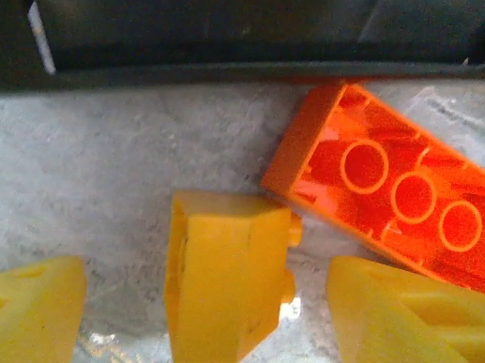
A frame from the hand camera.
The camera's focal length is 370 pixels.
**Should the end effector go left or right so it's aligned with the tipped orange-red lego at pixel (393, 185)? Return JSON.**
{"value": "right"}

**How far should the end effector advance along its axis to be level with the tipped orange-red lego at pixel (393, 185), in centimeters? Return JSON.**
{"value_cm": 1.0}

